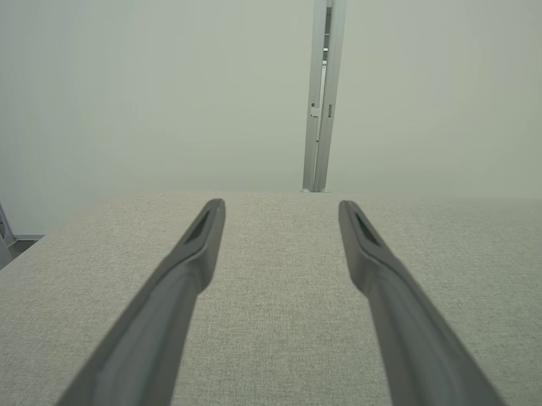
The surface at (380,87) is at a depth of 75 cm.
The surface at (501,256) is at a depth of 35 cm.
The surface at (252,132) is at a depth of 80 cm.
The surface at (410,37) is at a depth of 69 cm.
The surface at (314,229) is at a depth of 40 cm.
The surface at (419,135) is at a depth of 81 cm.
